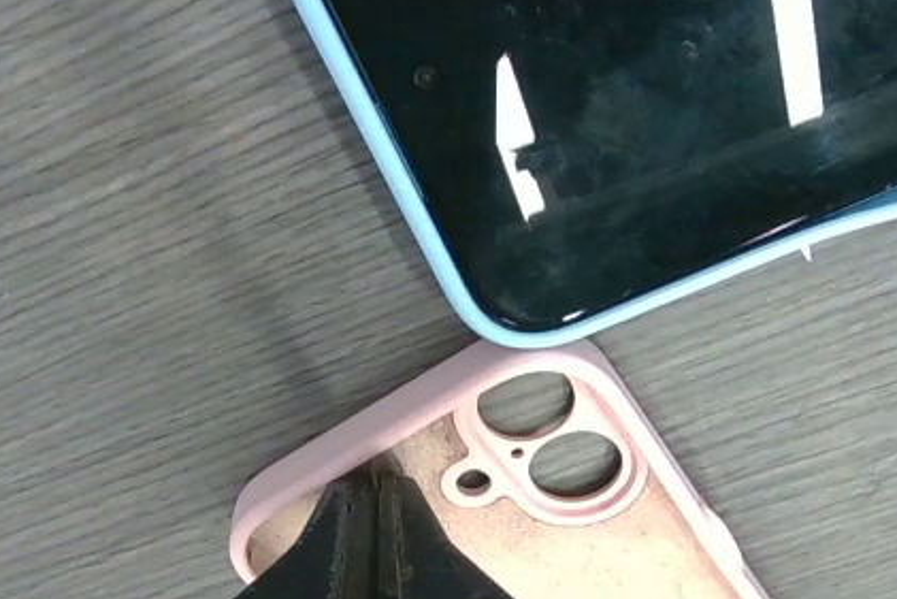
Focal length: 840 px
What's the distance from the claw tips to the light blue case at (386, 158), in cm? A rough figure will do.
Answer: 6 centimeters
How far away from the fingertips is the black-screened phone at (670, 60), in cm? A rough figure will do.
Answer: 8 centimeters
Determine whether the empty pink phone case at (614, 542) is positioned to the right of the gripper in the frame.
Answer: Yes
